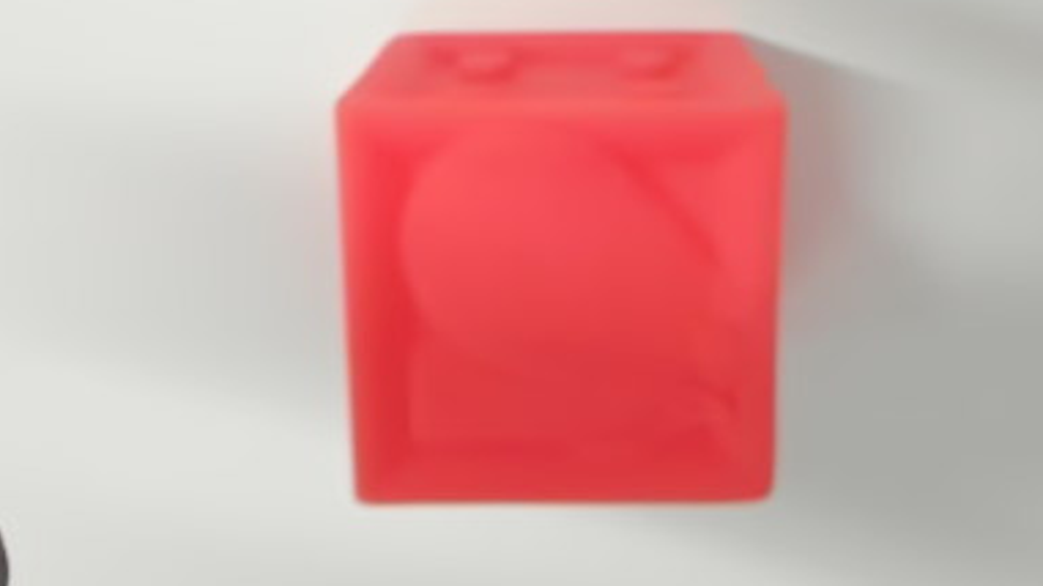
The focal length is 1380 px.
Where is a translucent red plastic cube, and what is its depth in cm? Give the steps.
Position in the image: (562, 198)
Opposite edges: (346, 266), (778, 266)
Apparent span = 778 − 346 = 432 px
Actual span ≈ 5.2 cm
Distance from the camera = focal length × actual span ÷ apparent span = 1380 × 5.2 ÷ 432 = 16.6 cm
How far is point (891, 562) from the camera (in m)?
0.239
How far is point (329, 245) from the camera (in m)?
0.222
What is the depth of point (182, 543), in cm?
23.8
